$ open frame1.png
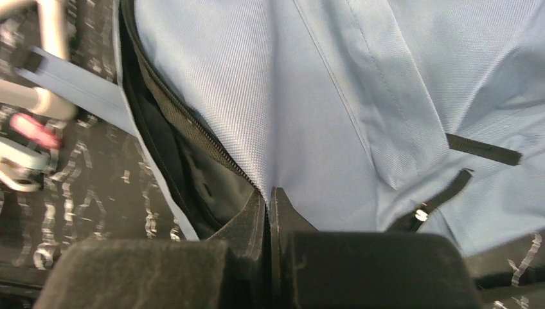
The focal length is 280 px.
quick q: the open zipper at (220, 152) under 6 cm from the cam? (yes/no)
no

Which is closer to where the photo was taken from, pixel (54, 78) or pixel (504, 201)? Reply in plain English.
Pixel (504, 201) is closest.

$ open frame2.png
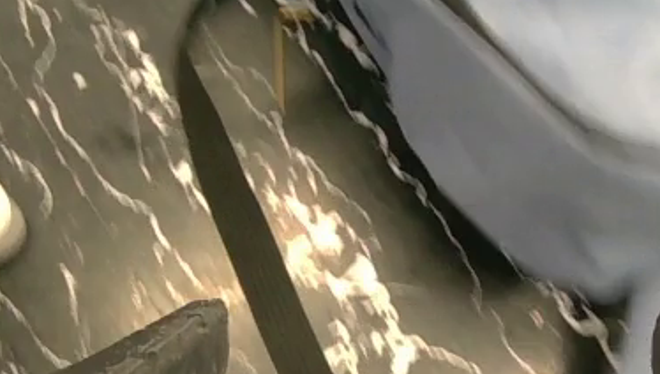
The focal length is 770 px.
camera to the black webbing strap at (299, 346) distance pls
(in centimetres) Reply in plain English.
The black webbing strap at (299, 346) sits about 41.8 cm away.

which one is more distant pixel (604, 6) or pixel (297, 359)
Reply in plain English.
Pixel (297, 359), I'd say.

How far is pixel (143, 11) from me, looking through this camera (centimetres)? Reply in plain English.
About 45.8 cm.

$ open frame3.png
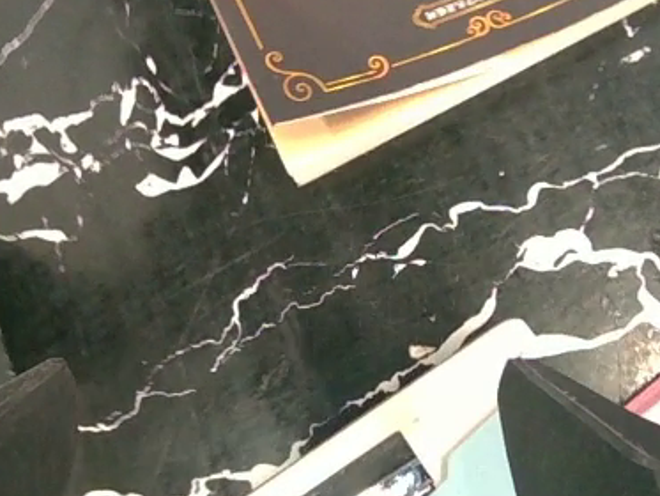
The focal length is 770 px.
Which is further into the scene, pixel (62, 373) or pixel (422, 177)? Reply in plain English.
Looks like pixel (422, 177).

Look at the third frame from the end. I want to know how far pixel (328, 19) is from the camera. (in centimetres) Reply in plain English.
That's 23.5 cm.

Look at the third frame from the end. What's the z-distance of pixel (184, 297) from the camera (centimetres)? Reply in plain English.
The depth is 3.0 cm.

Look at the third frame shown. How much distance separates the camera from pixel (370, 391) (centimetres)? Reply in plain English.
Around 23.5 cm.

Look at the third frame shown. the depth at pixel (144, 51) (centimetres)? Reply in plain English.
Estimated at 27.7 cm.

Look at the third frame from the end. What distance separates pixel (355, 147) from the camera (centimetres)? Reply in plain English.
Pixel (355, 147) sits about 25.2 cm away.

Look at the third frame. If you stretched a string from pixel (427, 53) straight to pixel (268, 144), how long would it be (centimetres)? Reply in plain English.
Somewhere around 6.2 cm.

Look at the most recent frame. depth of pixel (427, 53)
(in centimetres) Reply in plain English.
Looks like 22.7 cm.

